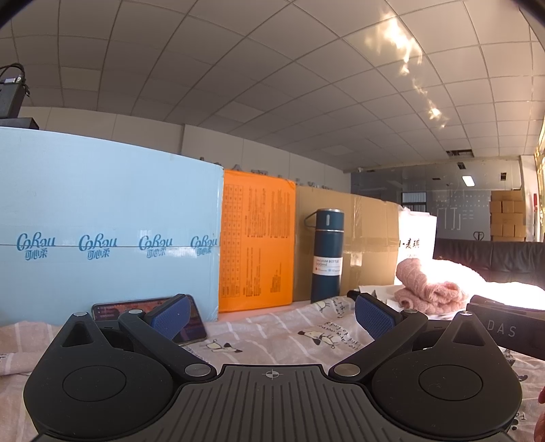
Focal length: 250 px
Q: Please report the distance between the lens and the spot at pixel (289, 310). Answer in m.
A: 0.457 m
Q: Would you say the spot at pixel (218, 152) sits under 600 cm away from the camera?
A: Yes
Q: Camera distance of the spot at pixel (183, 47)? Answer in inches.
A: 74.6 in
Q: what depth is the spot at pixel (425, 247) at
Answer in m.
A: 0.848 m
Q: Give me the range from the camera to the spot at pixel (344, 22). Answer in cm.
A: 152.4 cm
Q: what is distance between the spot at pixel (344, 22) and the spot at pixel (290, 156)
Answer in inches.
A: 148.1 in
